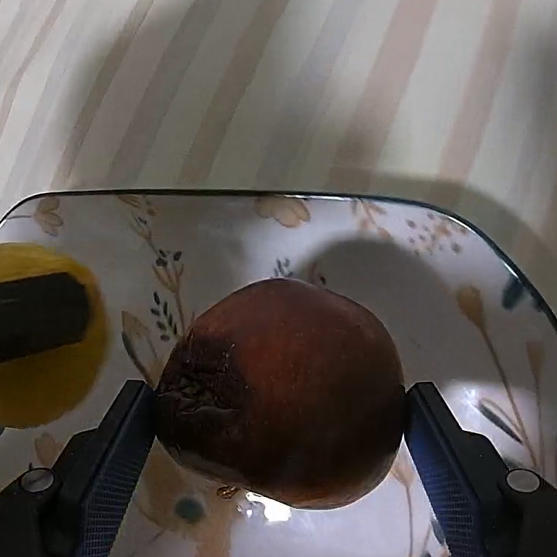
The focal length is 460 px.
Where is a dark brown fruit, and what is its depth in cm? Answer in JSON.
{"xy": [282, 387], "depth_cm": 9.3}
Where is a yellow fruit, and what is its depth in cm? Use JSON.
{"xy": [31, 390], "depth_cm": 11.8}
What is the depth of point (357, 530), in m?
0.15
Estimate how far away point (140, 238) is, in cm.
18.0
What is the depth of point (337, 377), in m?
0.10
